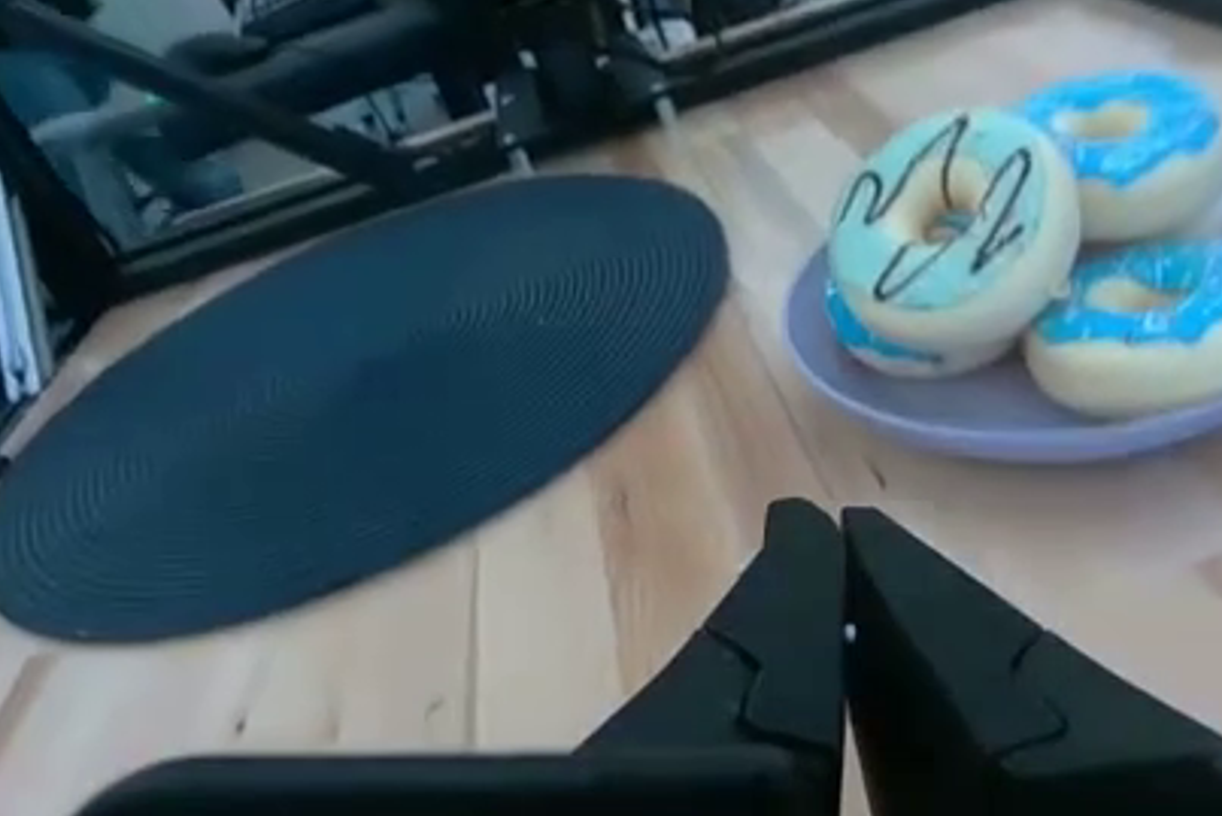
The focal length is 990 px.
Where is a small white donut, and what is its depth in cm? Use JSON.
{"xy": [953, 241], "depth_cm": 30.6}
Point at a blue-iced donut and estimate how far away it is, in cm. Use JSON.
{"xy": [1141, 125], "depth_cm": 33.4}
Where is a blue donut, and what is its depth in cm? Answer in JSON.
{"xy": [1220, 277], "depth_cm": 28.8}
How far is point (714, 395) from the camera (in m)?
0.384
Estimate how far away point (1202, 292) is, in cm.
28.5
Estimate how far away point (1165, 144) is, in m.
0.317
